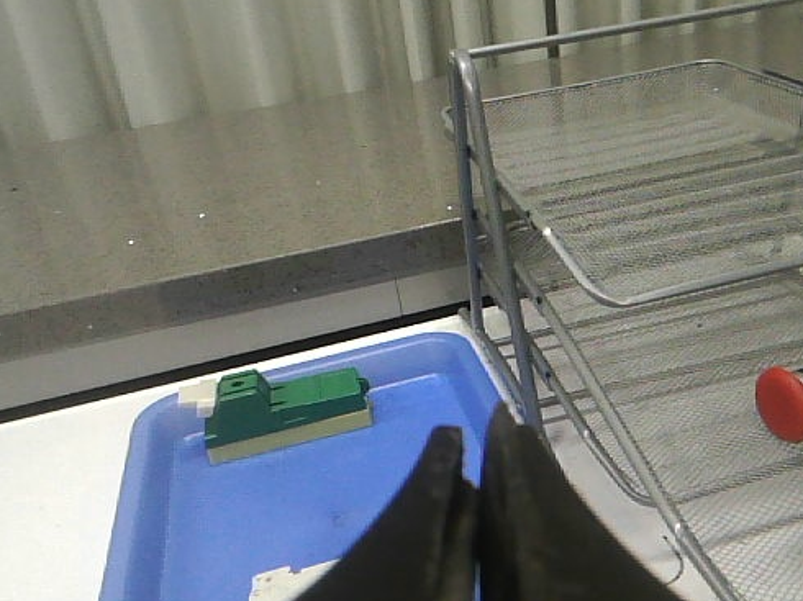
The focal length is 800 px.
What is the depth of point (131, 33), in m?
1.16
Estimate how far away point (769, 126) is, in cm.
63.8
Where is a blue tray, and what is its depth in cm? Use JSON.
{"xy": [199, 528], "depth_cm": 53.1}
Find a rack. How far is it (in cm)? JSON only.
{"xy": [687, 228], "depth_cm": 49.2}
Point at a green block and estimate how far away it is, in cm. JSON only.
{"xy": [261, 416], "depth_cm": 58.5}
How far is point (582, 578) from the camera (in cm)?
7.7
